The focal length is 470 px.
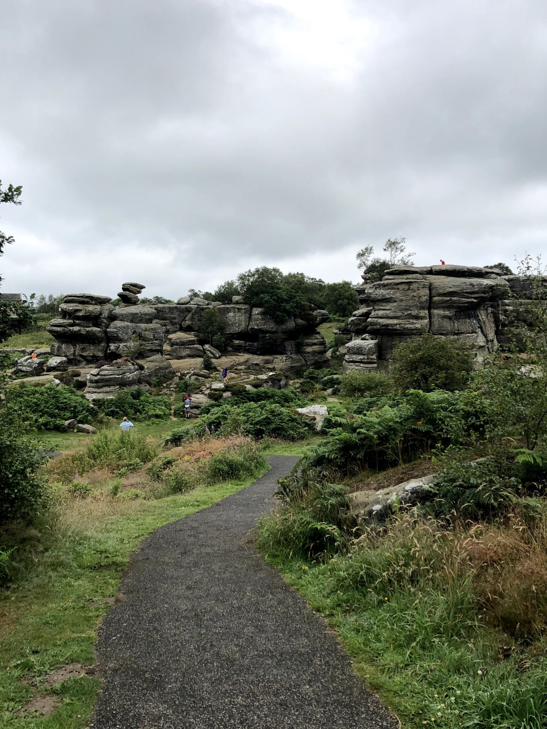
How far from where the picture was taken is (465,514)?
280 inches

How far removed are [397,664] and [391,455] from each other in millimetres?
5650

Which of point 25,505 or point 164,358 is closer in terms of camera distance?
point 25,505

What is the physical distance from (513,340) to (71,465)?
16.9 metres

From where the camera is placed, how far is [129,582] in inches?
303

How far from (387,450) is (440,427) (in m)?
1.25

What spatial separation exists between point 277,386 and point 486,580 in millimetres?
35853

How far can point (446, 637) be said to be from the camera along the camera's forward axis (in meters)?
5.01

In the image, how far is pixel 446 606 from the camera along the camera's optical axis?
5296 mm

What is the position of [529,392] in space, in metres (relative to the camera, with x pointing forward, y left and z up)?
(7.37, -3.95, -0.43)

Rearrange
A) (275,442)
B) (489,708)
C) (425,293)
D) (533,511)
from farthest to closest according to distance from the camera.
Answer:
1. (425,293)
2. (275,442)
3. (533,511)
4. (489,708)

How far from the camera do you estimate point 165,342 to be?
50.3m

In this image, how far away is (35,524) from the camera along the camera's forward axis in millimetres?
8708

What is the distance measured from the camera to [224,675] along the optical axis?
4919 mm

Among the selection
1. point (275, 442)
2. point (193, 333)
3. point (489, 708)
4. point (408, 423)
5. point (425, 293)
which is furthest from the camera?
point (193, 333)

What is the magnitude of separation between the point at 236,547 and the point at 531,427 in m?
5.75

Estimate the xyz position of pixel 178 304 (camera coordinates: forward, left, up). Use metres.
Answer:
(53.11, 10.74, 6.81)

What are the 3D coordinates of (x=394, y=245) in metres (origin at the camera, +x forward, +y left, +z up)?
(70.66, -18.16, 17.94)

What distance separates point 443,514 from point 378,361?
113 feet

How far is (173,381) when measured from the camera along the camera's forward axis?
1723 inches

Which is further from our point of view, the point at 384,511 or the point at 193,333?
the point at 193,333

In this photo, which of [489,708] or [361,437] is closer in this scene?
[489,708]

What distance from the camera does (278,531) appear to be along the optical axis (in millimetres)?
8959
